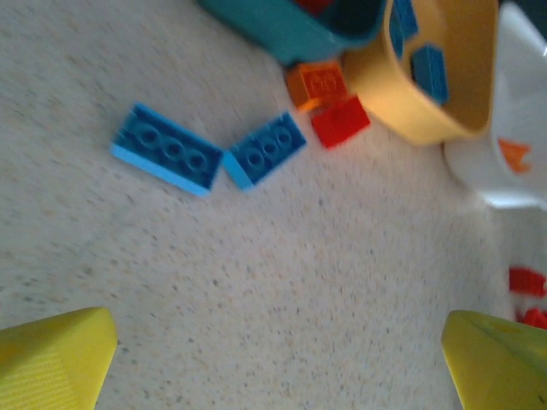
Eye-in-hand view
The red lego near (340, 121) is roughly 31 millimetres across.
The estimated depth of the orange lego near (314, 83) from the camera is 284 millimetres.
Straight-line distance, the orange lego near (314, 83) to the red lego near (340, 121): 39 millimetres.
